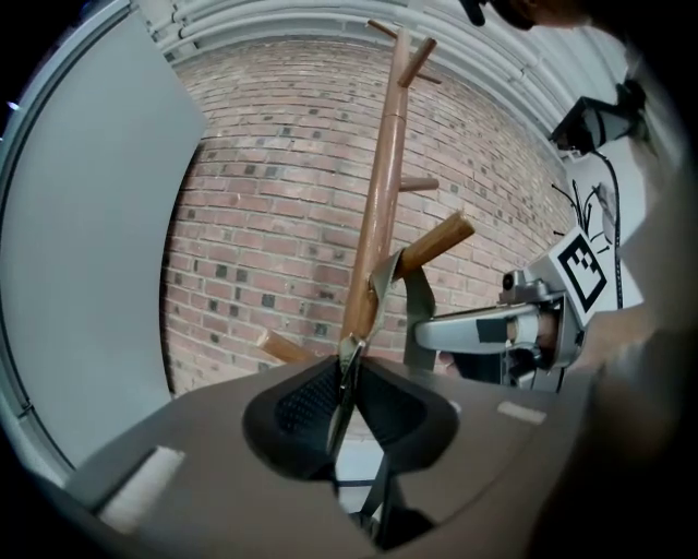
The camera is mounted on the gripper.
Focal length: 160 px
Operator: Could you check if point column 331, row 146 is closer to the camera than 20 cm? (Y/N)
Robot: N
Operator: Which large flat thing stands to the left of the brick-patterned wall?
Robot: a plain grey panel
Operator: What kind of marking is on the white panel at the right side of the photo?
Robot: a black-and-white square marker pattern
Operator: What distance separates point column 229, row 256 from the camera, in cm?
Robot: 45.7 cm
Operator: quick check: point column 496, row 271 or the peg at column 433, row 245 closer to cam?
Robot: the peg at column 433, row 245
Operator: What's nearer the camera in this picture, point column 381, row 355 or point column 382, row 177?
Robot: point column 382, row 177
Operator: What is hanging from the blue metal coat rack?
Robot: The rack isn't blue metal; it is brown and wooden, and a grey-green strap is looped over one of its pegs.
